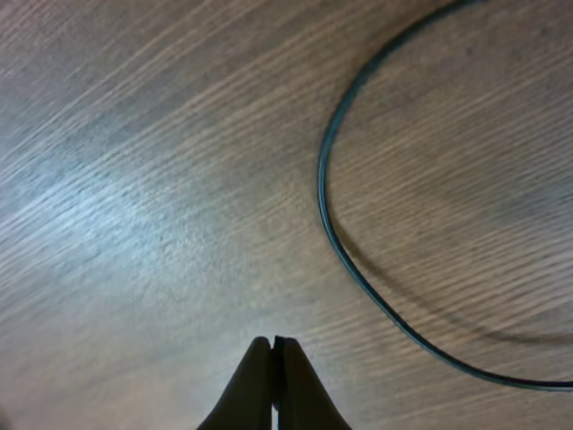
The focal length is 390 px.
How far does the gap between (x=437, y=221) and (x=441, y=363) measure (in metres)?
0.07

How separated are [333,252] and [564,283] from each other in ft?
0.30

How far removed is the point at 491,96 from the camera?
0.14 metres

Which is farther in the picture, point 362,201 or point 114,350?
point 114,350

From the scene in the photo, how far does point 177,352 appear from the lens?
0.644 ft

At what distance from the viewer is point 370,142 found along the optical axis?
5.94 inches

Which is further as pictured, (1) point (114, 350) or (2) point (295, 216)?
(1) point (114, 350)

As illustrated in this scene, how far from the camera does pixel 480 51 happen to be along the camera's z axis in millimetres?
136

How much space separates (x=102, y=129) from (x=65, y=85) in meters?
0.02

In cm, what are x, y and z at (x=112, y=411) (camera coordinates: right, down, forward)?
(-9.9, 11.2, 21.7)

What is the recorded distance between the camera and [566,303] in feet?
0.52

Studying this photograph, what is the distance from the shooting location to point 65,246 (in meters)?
0.19

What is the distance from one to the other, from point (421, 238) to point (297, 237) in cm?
5.1

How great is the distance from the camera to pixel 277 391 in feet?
0.25

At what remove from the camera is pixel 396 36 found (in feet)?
0.45

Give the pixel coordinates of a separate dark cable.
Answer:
[368, 288]

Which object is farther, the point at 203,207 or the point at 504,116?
the point at 203,207

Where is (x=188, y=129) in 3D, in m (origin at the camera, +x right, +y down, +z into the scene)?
(-0.041, -0.036, 0.160)
